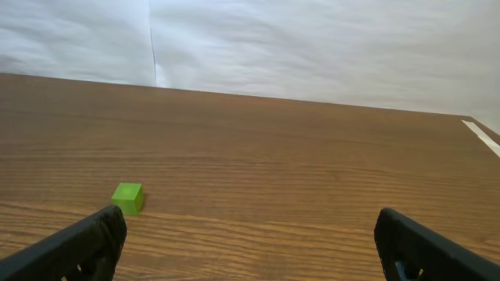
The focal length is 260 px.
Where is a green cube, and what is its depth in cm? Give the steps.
Position in the image: (127, 198)
Opposite edges: (127, 183), (127, 214)
Size in pixels = 214 - 183 = 31 px
Physical size ~ 3.6 cm
Distance = focal length * physical size / size in pixels = 260 * 3.6 / 31 = 30.2 cm
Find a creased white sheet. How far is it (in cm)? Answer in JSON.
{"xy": [80, 40], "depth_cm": 57.5}
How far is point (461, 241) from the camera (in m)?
0.312
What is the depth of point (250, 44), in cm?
57.2
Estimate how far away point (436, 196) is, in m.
0.381
